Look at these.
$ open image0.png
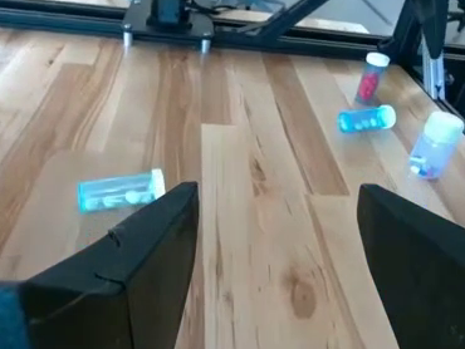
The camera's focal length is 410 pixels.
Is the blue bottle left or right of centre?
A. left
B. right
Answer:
B
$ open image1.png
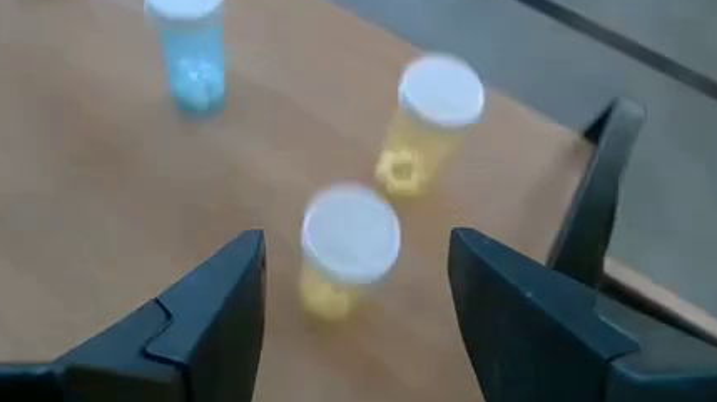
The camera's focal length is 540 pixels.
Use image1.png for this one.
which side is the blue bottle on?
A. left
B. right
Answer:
A
